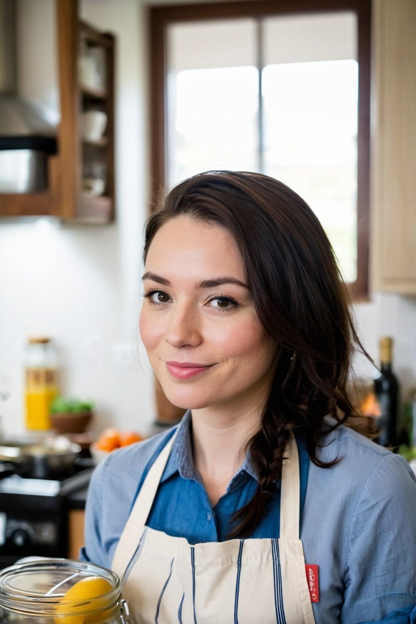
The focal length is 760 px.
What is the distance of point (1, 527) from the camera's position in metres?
2.55

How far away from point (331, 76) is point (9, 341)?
5.95 feet

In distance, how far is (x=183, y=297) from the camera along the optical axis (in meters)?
1.17

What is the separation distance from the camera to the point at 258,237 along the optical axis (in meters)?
1.18

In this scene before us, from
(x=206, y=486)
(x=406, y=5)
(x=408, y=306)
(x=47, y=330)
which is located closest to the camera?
(x=206, y=486)

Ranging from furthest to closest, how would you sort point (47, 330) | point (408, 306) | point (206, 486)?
point (47, 330) > point (408, 306) > point (206, 486)

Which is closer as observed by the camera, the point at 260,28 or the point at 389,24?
the point at 389,24

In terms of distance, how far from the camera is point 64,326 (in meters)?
3.37

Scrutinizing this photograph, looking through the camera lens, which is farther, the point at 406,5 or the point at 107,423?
the point at 107,423

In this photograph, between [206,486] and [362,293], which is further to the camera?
[362,293]

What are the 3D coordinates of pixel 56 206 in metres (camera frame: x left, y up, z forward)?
(0.58, 0.41, 2.92)

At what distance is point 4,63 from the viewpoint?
3236 millimetres

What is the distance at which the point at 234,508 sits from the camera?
4.16 ft

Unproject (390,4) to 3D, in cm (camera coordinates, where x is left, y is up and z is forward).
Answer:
(-59, 99, 245)

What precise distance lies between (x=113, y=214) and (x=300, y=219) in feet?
6.95

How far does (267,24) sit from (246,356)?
238cm

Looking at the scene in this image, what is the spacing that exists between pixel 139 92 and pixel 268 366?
2269mm

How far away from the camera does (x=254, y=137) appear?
10.5 ft

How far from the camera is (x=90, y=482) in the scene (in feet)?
4.62

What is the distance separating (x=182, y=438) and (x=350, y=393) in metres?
0.38

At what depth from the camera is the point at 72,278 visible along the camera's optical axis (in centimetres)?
335

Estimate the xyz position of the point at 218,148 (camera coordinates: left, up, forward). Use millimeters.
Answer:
(-44, 699, 3248)

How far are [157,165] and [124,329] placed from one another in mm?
726
